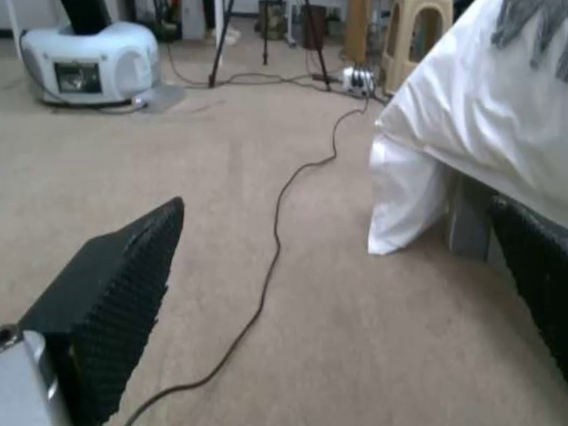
farther from lens, the point at column 402, row 296 or the point at column 240, row 121 ... the point at column 240, row 121
camera depth of the point at column 283, row 274 ... 803 mm
the point at column 223, row 377 vs the point at column 305, row 230 nearer camera ... the point at column 223, row 377
estimated depth of the point at column 21, row 130 ... 1303 mm
depth at the point at column 489, row 86 ... 650 mm
